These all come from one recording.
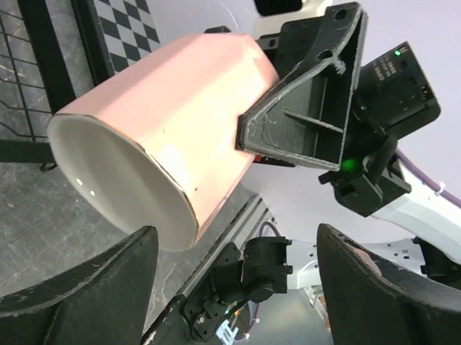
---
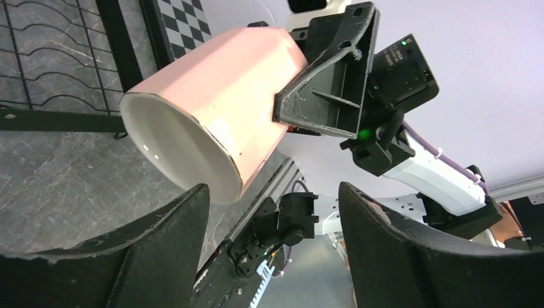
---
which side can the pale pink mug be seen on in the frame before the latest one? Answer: left
